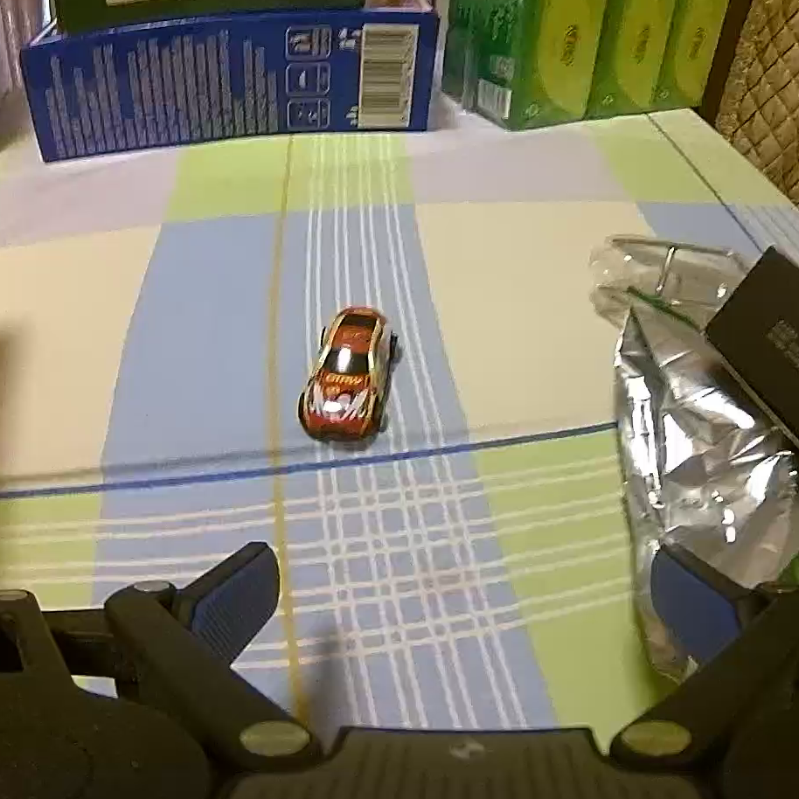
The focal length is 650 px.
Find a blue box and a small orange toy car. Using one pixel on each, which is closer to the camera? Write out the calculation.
Blue box: pixel (228, 77), depth ≈ 36.6 cm
Small orange toy car: pixel (348, 385), depth ≈ 24.4 cm
Compare the depths: 24.4 < 36.6
Answer: small orange toy car
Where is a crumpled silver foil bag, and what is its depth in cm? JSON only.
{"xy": [704, 462], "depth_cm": 22.4}
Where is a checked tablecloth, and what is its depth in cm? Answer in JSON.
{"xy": [219, 260], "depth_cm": 31.3}
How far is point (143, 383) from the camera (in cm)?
25.3
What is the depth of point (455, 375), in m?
0.280
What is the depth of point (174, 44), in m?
0.337
